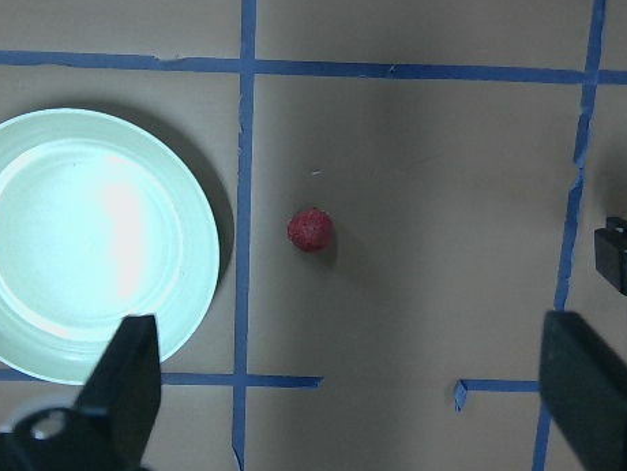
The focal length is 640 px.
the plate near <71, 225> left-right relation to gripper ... left
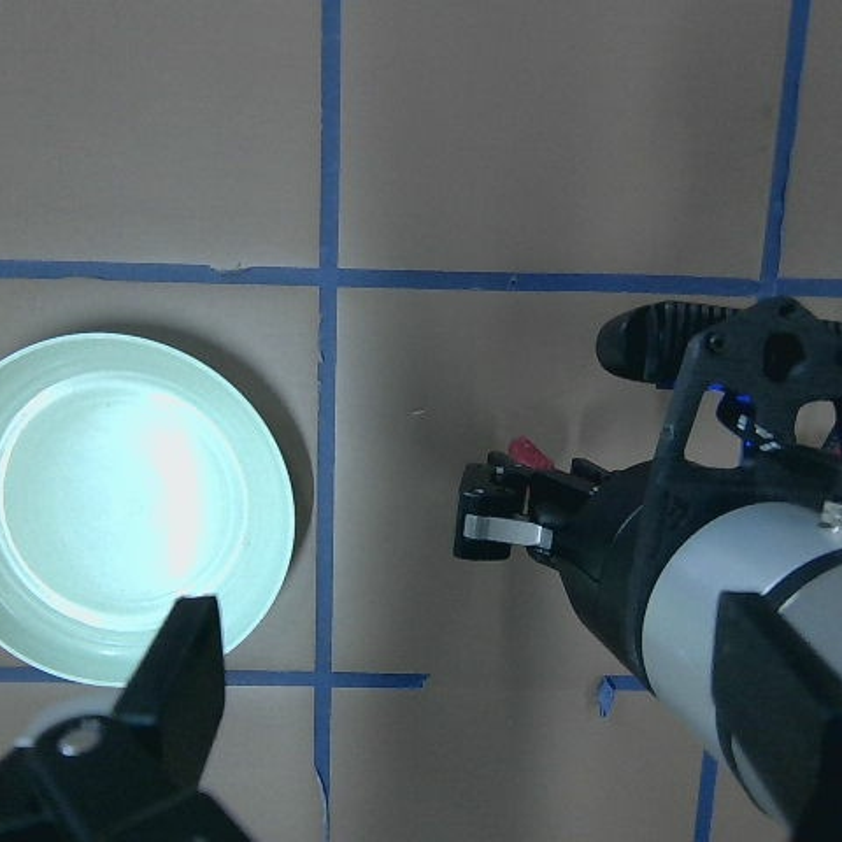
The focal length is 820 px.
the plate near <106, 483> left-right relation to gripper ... left
